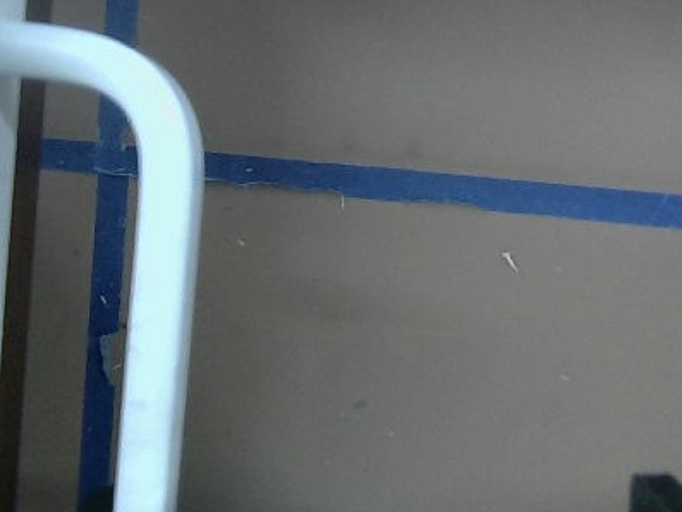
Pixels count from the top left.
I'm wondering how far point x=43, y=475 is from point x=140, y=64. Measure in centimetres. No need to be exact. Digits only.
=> 19
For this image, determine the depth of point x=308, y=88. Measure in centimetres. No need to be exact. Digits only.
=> 24
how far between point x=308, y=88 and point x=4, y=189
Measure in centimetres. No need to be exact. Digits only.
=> 13
